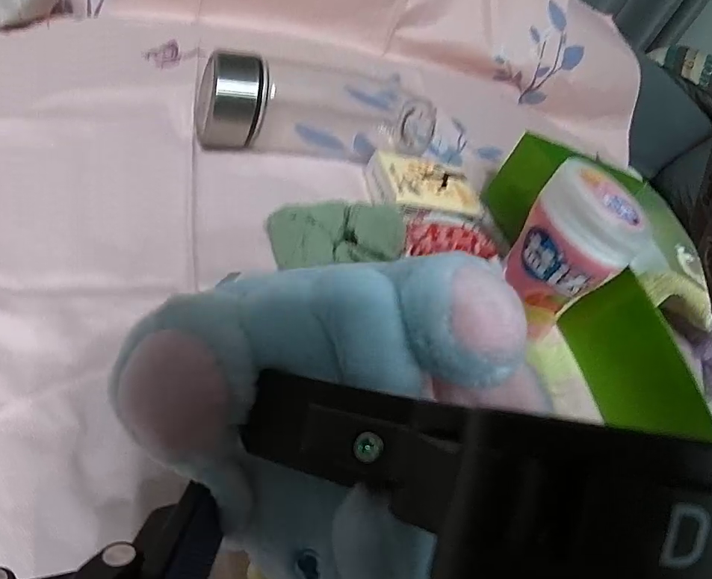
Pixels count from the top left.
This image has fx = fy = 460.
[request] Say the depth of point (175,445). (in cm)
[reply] I'd say 8.0 cm.
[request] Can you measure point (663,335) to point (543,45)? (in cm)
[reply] Around 51.9 cm, point to point.
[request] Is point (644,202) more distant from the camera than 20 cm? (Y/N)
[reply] Y
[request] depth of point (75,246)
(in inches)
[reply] Roughly 7.8 in from the viewpoint.
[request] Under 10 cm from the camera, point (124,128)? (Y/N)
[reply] N
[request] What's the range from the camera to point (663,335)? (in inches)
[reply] Somewhere near 8.6 in.
